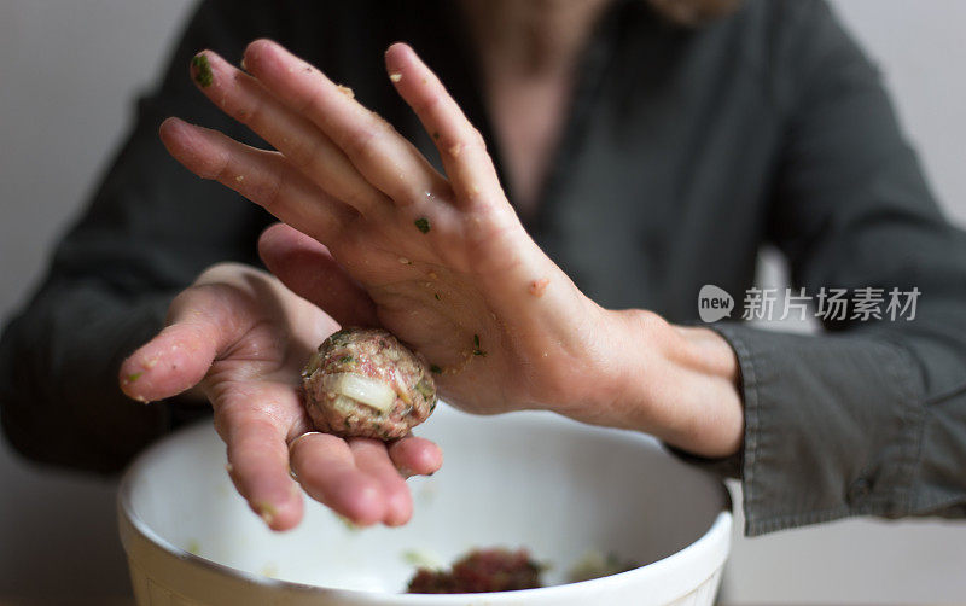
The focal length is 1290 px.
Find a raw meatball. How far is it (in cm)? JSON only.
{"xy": [367, 385], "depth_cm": 39.7}
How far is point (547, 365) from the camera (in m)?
0.383
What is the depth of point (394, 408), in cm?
40.0
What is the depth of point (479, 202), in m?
0.358
